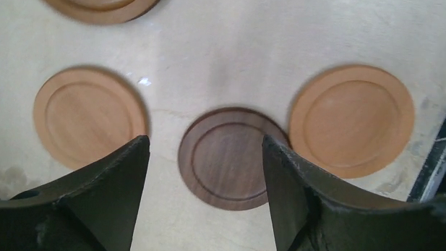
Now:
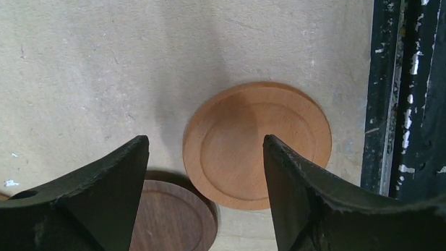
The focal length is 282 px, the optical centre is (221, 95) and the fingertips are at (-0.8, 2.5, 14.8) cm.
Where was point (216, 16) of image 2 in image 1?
[367, 7]
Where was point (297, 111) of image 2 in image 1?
[396, 100]
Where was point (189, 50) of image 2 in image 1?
[336, 24]
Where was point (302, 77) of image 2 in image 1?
[406, 76]
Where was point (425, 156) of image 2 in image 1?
out of view
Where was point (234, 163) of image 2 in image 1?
[330, 126]
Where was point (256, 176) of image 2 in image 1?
[340, 145]
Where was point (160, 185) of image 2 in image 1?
[265, 124]
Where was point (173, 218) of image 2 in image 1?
[257, 159]
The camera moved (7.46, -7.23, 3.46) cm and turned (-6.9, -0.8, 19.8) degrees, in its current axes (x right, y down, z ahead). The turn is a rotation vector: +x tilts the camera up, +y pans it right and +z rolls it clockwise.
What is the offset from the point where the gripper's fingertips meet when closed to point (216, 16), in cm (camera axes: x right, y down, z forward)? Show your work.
Match in image 1: (367, 7)
Lens distortion: small
Without the rotation = (367, 7) rotated by (6.9, 0.8, -19.8) degrees = (333, -81)
Disparity in x = 333 - 216 = 117 px
Pixels from centre = 333 - 221 = 112 px
Depth = (focal length · move right - pixels from centre · move ahead) / disparity = (282 · 7.46 - 112 · 3.46) / 117 = (2103.72 - 387.52) / 117 = 1716.2 / 117 = 14.7 cm
Right of the camera = (x - centre x) · depth / focal length = (216 - 221) · 14.7 / 282 = -0.3 cm
Down from the camera = (y - centre y) · depth / focal length = (16 - 95) · 14.7 / 282 = -4.1 cm
Offset = (right, down, depth) - fingertips = (-0.3, -4.1, 14.7) - (-0.8, 2.5, 14.8) = (0.5, -6.6, -0.1) cm
Between the fingers? no
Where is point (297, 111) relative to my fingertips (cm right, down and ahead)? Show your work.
Match in image 1: (396, 100)
Lens distortion: small
Without the rotation = (396, 100) rotated by (6.9, 0.8, -19.8) degrees = (390, 4)
Disparity in y = 4 - 111 = -107 px
Pixels from centre = 4 - 95 = -91 px
Depth = (focal length · move down - pixels from centre · move ahead) / disparity = (282 · (-7.23) - (-91) · 3.46) / (-107) = (-2038.86 - (-314.86)) / (-107) = -1724 / (-107) = 16.1 cm
Right of the camera = (x - centre x) · depth / focal length = (297 - 221) · 16.1 / 282 = 4.3 cm
Down from the camera = (y - centre y) · depth / focal length = (111 - 95) · 16.1 / 282 = 0.9 cm
Offset = (right, down, depth) - fingertips = (4.3, 0.9, 16.1) - (-0.8, 2.5, 14.8) = (5.1, -1.6, 1.3) cm
Between the fingers? no
